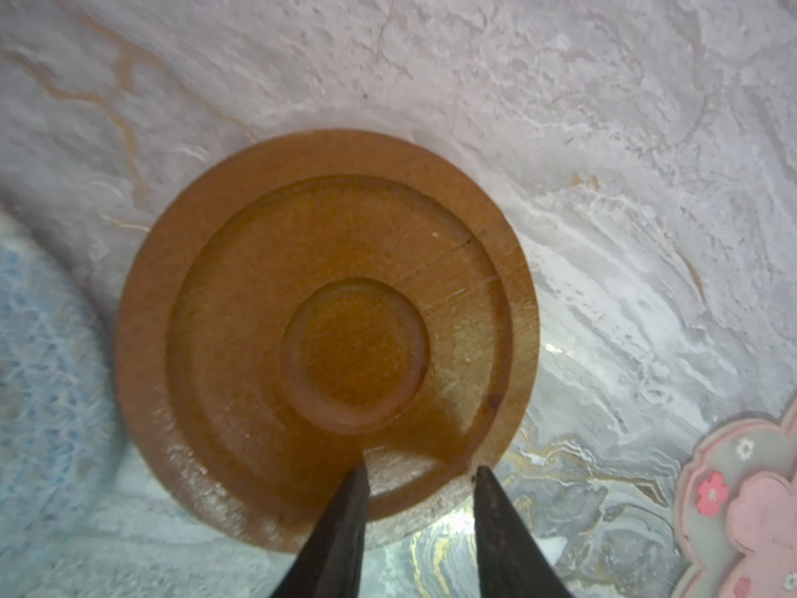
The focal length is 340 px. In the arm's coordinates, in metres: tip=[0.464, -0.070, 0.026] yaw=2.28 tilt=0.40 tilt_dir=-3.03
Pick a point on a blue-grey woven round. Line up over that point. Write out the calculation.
Blue-grey woven round: at (34, 432)
Where the gripper would land: (410, 464)
Error right in the image ≈ -0.093 m
Error up in the image ≈ 0.021 m
Image right, in the arm's axes = (cos(yaw), sin(yaw)) = (cos(2.28), sin(2.28)) = (-0.651, 0.759)
Image up, in the arm's axes = (-sin(yaw), cos(yaw)) = (-0.759, -0.651)
Move = error right × image right + error up × image up = -0.093 × (-0.651, 0.759) + 0.021 × (-0.759, -0.651) = (0.045, -0.084) m
New position = tip + move = (0.464, -0.070) + (0.045, -0.084) = (0.509, -0.154) m
Length of the move = √(0.045² + (-0.084)²) = 0.095 m
Lined up before moving (within 0.02 m)? 0.095 ≥ 0.02, so no
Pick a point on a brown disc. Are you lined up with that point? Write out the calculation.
Brown disc: at (327, 327)
Where the gripper would land: (410, 464)
Error right in the image ≈ -0.024 m
Error up in the image ≈ 0.041 m
Image right, in the arm's axes = (cos(yaw), sin(yaw)) = (cos(2.28), sin(2.28)) = (-0.651, 0.759)
Image up, in the arm's axes = (-sin(yaw), cos(yaw)) = (-0.759, -0.651)
Move = error right × image right + error up × image up = -0.024 × (-0.651, 0.759) + 0.041 × (-0.759, -0.651) = (-0.015, -0.045) m
New position = tip + move = (0.464, -0.070) + (-0.015, -0.045) = (0.449, -0.115) m
Length of the move = √((-0.015)² + (-0.045)²) = 0.047 m
Lined up (within 0.02 m)? 0.047 ≥ 0.02, so no
